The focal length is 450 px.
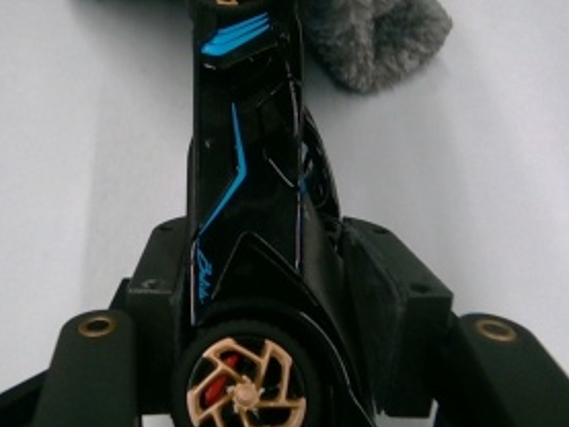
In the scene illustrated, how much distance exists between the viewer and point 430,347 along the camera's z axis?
0.231 feet

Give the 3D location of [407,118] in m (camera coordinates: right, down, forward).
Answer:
(0.046, -0.036, 0.177)

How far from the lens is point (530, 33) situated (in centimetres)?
20.6

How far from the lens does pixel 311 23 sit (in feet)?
0.537

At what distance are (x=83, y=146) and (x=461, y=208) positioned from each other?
0.134 meters

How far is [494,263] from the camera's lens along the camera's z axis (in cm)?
15.3

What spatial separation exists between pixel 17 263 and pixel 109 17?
11.4cm

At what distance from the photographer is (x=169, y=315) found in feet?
0.219

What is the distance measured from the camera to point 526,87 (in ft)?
0.628

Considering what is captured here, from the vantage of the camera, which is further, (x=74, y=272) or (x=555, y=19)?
(x=555, y=19)

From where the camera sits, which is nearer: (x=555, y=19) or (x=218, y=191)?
(x=218, y=191)

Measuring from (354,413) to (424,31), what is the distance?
162 mm

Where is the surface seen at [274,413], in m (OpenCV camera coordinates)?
(-0.002, 0.028, 0.061)

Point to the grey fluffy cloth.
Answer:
[374, 21]

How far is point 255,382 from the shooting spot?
6.2cm

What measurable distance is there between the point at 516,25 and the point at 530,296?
12.4cm

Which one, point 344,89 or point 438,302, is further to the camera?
point 344,89

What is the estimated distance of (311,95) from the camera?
177 millimetres
